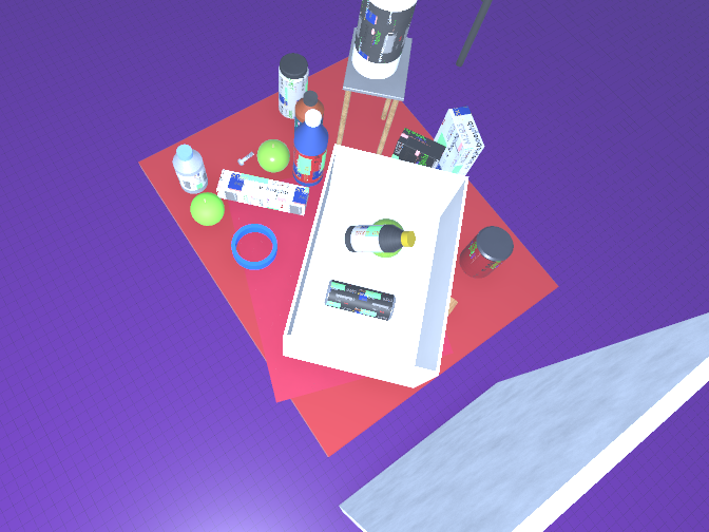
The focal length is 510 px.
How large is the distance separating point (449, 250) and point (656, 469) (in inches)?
47.28

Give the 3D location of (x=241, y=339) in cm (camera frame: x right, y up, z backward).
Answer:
(-35.6, -23.1, -158.8)

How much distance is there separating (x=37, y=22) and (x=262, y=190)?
5.037 ft

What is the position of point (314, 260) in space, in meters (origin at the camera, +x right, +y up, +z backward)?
(-0.082, 0.012, -1.056)

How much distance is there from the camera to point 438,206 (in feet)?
3.568

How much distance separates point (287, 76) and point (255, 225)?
12.27 inches

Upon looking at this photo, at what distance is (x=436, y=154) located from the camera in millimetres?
962

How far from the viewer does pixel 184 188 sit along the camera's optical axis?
106.3 centimetres

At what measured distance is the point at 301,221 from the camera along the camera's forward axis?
1085 mm

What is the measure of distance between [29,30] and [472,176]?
1.766 metres

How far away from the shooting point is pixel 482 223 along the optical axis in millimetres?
1141

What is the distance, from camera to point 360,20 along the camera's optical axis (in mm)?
860

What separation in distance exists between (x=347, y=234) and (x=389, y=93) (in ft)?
0.892

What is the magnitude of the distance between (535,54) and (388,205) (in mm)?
1435

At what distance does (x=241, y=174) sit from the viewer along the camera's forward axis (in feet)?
3.487

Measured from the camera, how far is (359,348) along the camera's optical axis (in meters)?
1.004

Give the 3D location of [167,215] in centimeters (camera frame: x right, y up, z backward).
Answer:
(-63.4, 16.9, -169.7)

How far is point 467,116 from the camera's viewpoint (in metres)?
1.004
